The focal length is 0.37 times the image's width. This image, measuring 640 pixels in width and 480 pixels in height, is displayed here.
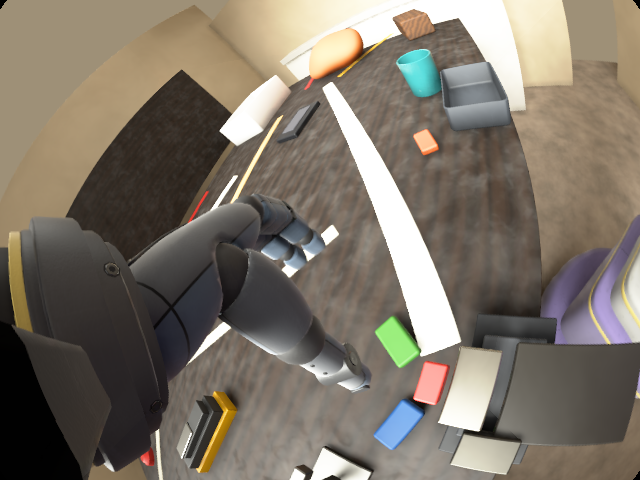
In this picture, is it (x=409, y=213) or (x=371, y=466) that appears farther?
(x=409, y=213)

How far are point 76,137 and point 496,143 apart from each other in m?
1.858

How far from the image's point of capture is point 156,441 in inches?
15.33

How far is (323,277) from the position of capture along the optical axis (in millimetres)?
352

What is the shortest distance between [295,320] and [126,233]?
118.3 cm

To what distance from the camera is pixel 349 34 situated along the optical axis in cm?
68.4

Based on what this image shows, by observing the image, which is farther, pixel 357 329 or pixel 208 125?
pixel 208 125

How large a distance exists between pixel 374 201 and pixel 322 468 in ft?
1.248

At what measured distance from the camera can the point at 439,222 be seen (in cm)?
27.7

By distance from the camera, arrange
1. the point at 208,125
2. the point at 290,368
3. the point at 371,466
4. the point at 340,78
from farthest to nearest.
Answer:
the point at 208,125, the point at 340,78, the point at 290,368, the point at 371,466

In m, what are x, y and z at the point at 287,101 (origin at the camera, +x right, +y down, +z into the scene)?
(-0.158, -0.675, 1.017)

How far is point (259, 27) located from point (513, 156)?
206.0 cm

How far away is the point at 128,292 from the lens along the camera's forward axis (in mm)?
37

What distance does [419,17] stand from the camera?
0.531 meters

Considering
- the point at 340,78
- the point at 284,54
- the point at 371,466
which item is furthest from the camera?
the point at 284,54

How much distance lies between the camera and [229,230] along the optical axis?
0.079 m

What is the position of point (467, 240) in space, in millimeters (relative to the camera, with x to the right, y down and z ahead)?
(173, 1, 243)

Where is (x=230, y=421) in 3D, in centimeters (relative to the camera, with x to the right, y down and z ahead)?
(-15.2, 30.9, 30.2)

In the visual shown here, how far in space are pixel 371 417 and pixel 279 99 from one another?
1230 millimetres

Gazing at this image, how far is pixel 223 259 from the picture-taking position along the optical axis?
68 millimetres

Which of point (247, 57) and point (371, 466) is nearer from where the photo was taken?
point (371, 466)

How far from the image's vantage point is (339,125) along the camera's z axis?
0.562 m

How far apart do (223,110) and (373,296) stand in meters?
1.411
